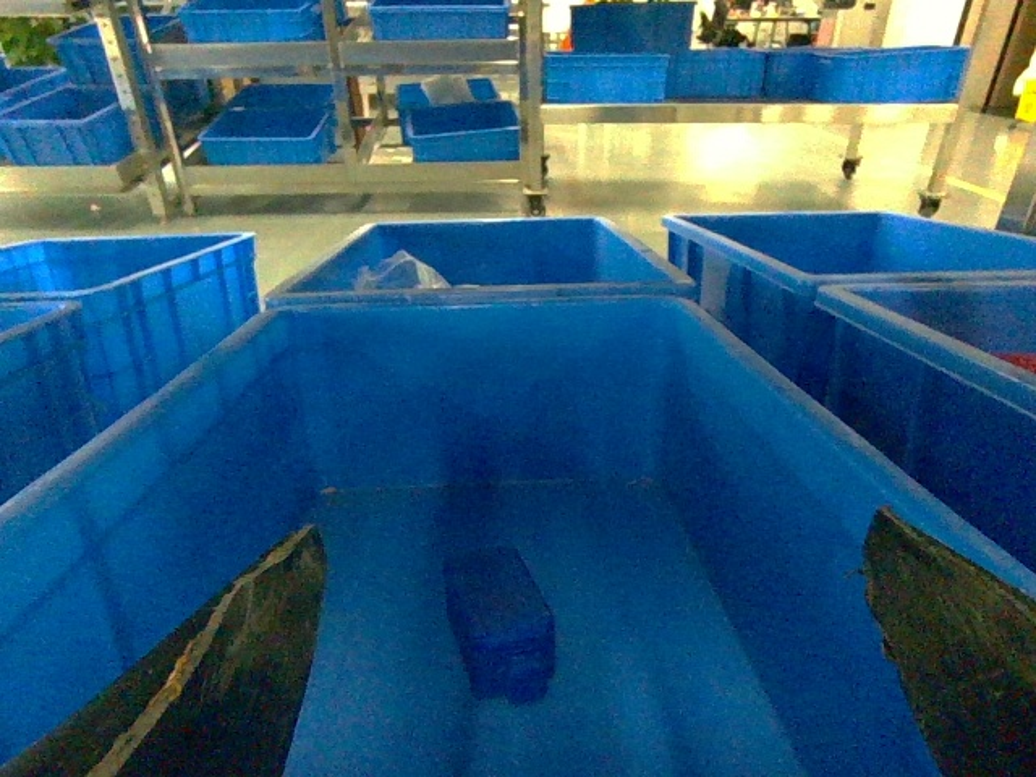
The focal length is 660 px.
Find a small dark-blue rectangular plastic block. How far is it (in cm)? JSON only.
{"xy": [499, 619], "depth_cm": 33.6}
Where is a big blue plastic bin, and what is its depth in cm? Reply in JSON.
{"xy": [196, 439], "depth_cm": 33.9}
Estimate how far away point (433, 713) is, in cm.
34.3
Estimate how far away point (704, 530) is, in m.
0.43
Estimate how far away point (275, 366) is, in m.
0.46
